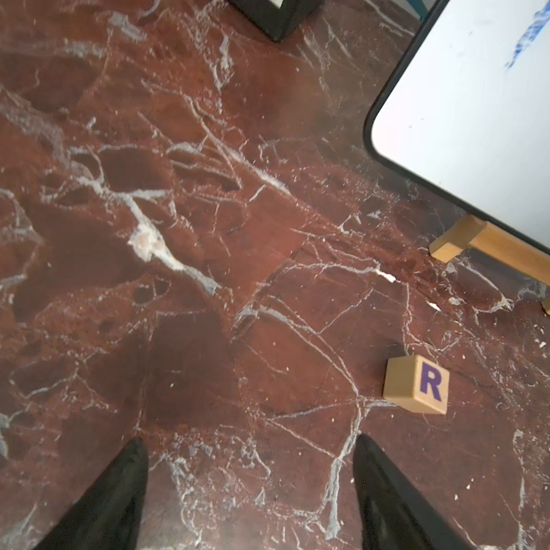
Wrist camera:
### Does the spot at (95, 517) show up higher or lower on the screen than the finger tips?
lower

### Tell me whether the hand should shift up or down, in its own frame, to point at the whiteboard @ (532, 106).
up

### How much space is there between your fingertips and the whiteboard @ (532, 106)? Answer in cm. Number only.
26.7

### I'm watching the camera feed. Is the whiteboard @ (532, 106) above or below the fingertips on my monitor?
above

